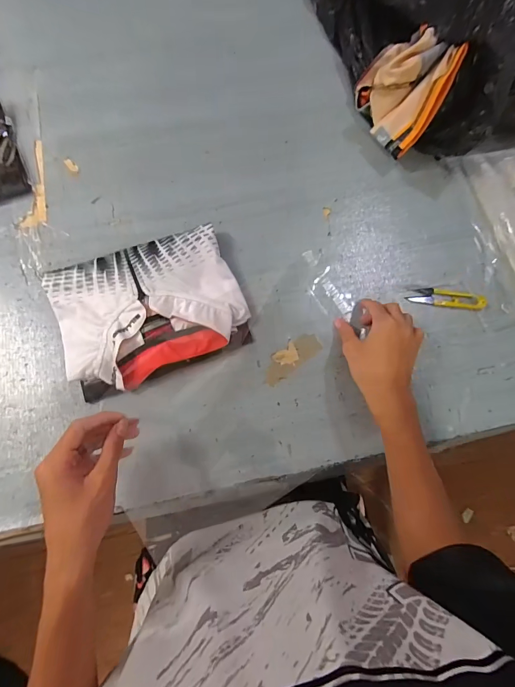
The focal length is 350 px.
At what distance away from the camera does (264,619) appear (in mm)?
256

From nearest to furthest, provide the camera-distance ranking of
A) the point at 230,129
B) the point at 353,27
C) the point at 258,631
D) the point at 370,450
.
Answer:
1. the point at 258,631
2. the point at 370,450
3. the point at 230,129
4. the point at 353,27

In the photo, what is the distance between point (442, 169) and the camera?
560 mm

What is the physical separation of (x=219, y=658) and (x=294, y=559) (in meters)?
0.108

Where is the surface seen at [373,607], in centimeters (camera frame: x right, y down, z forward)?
(8.9, 20.3, 26.7)

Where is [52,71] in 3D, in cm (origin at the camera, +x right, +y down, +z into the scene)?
(-34.9, -46.3, 59.2)

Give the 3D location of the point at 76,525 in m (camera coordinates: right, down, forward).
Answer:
(-0.151, 0.153, 0.290)

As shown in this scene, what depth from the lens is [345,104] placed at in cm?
58.6

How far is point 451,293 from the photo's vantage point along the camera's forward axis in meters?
0.491

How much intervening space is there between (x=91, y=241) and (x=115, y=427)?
29.1 centimetres

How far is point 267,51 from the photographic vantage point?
613mm

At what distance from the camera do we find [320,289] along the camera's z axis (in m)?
0.489

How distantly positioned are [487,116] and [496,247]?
7.25 inches

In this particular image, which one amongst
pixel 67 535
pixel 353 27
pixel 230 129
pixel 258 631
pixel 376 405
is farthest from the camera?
pixel 353 27

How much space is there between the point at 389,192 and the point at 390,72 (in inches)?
6.26

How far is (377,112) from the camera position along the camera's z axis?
1.734 ft

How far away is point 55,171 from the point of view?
0.531 meters

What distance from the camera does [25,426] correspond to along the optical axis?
427 mm

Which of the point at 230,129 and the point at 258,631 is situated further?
the point at 230,129

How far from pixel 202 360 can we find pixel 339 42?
61.7cm

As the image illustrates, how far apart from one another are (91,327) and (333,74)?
1.929 feet

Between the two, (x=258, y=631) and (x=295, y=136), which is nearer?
(x=258, y=631)

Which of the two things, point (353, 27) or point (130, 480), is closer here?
point (130, 480)
